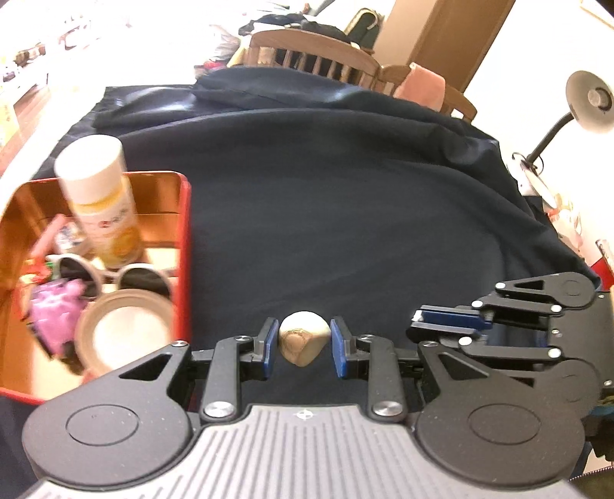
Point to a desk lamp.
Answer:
[587, 100]

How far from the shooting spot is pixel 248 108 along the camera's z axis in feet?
1.197

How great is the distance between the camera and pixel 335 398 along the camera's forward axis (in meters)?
0.207

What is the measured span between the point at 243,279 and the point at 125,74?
111.22 inches

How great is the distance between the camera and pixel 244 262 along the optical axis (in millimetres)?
256

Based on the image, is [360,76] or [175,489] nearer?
[175,489]

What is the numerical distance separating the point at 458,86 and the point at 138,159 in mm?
2592

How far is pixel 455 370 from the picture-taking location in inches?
3.03

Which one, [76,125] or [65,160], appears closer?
[65,160]

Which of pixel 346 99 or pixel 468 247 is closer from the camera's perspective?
pixel 468 247

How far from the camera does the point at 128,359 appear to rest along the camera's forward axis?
14.7 cm

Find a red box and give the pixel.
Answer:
[185,245]

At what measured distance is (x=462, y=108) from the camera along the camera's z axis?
2.927ft

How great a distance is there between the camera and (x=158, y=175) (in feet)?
0.681

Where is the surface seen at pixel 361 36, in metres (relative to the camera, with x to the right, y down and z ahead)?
(0.398, -1.511, 1.522)

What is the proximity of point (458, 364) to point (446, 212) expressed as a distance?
352 millimetres

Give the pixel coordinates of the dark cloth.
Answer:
(345,214)

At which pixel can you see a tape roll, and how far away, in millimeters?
[122, 329], 158 millimeters

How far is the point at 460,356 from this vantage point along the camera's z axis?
0.081 metres

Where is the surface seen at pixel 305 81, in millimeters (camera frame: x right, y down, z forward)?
(3, -285, 409)

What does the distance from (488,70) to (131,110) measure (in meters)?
1.261
